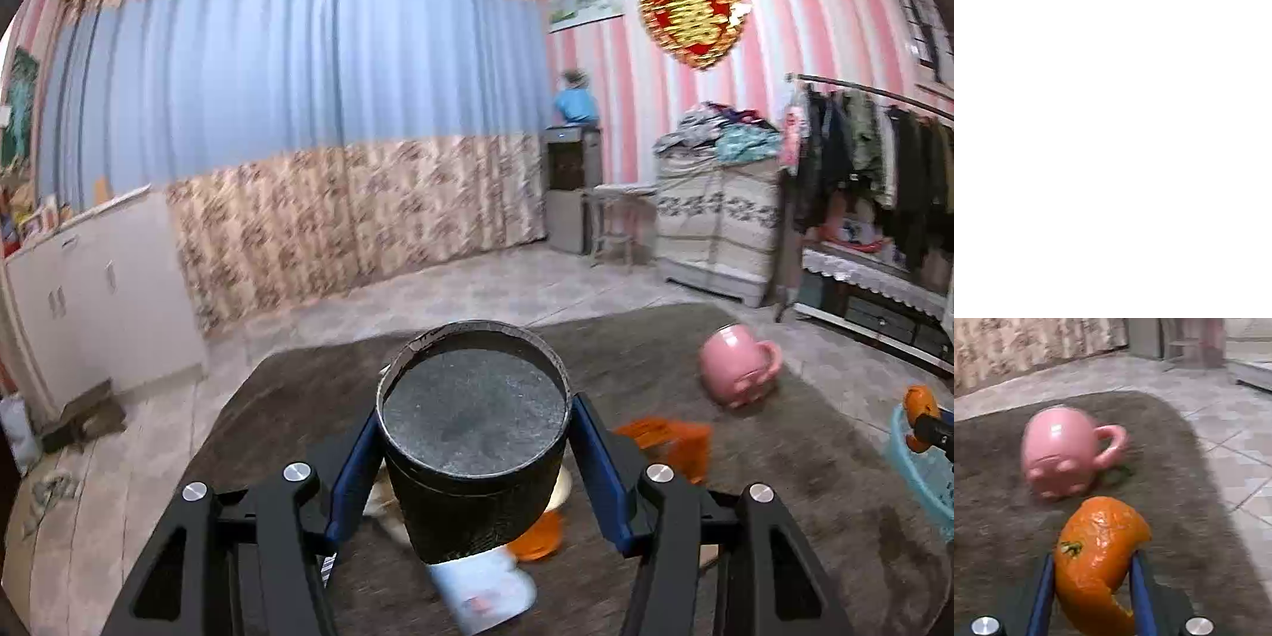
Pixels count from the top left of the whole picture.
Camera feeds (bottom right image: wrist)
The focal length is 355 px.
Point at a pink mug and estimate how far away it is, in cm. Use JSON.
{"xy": [1066, 450], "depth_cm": 32.4}
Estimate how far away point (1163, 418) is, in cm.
48.1
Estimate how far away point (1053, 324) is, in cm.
271.7
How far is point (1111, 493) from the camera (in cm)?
33.5
